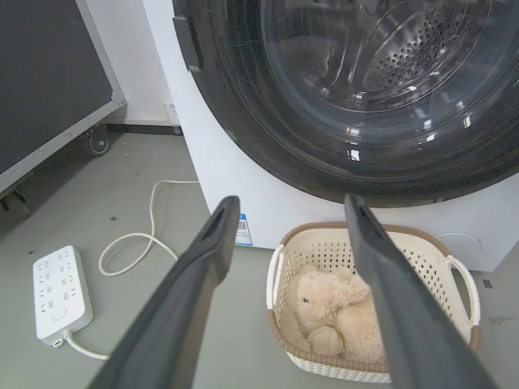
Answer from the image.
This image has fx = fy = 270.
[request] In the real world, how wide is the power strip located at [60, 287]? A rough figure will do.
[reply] 115 mm
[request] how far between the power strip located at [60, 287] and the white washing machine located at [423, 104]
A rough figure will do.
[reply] 815 mm
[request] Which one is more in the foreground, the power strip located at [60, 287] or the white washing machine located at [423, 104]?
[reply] The white washing machine
